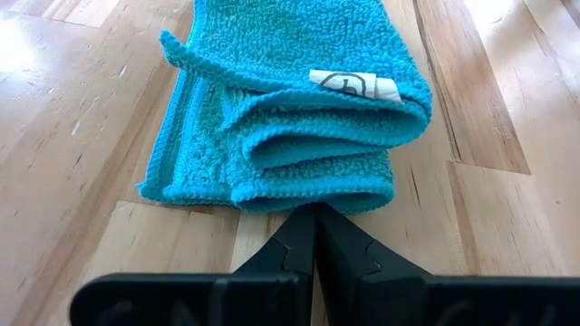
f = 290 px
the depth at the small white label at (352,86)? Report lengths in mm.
Somewhere near 83 millimeters.

